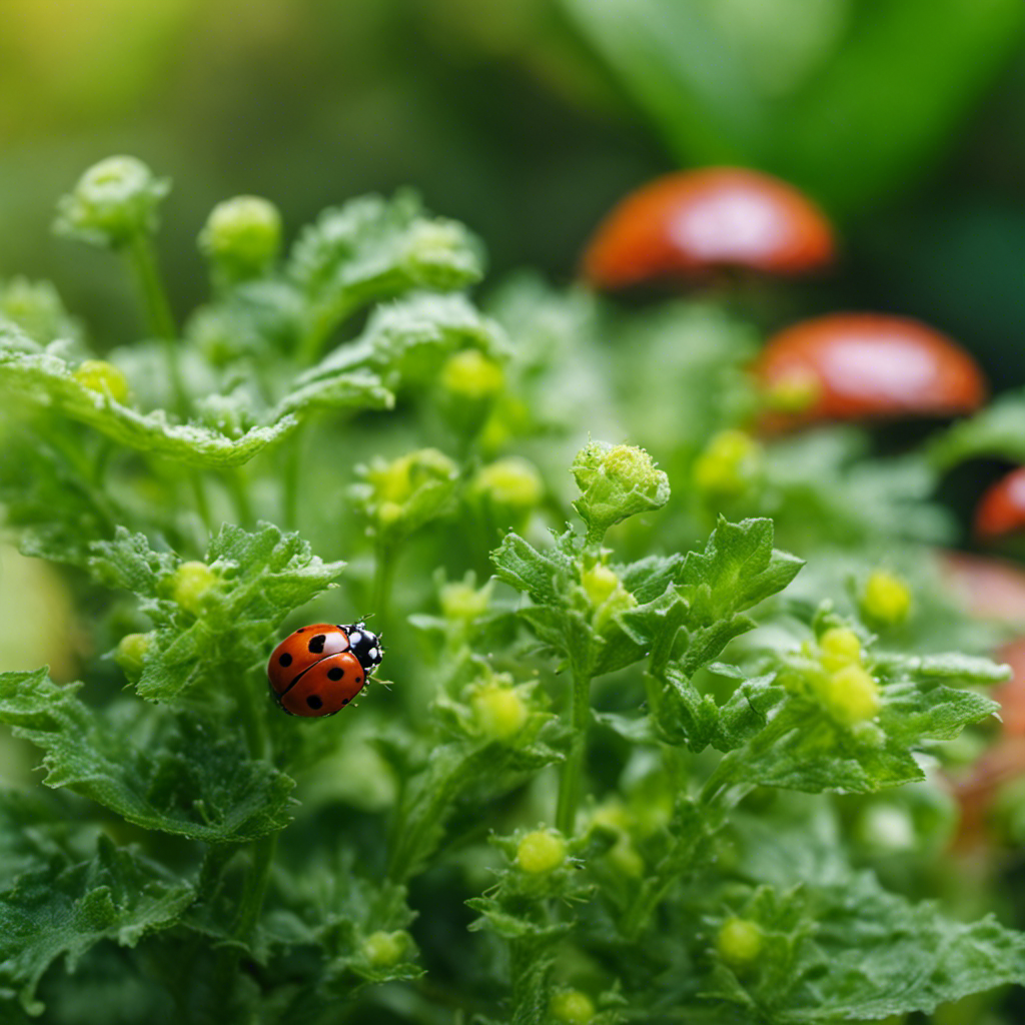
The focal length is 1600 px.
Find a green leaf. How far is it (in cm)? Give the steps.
Pixel: (862, 743)
Edges: (725, 772), (995, 702)
Apparent size = sqrt((995 - 725)^2 + (772 - 702)^2) = 279 px
Real size ≈ 1.7 cm
Distance = focal length * real size / apparent size = 1600 * 1.7 / 279 = 9.7 cm
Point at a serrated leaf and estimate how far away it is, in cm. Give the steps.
Pixel: (224, 609)
Edges: (153, 620), (343, 564)
Apparent size = sqrt((343 - 153)^2 + (620 - 564)^2) = 198 px
Real size ≈ 1.2 cm
Distance = focal length * real size / apparent size = 1600 * 1.2 / 198 = 9.7 cm
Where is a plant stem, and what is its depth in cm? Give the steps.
Pixel: (577, 753)
Edges: (566, 835), (583, 669)
Apparent size = sqrt((583 - 566)^2 + (835 - 669)^2) = 167 px
Real size ≈ 1.0 cm
Distance = focal length * real size / apparent size = 1600 * 1.0 / 167 = 9.6 cm
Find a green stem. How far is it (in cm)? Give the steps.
Pixel: (157, 311)
Edges: (136, 236), (185, 418)
Apparent size = sqrt((185 - 136)^2 + (418 - 236)^2) = 188 px
Real size ≈ 1.5 cm
Distance = focal length * real size / apparent size = 1600 * 1.5 / 188 = 12.8 cm
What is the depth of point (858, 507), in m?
0.147
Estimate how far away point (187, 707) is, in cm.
10.2
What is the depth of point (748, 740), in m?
0.096
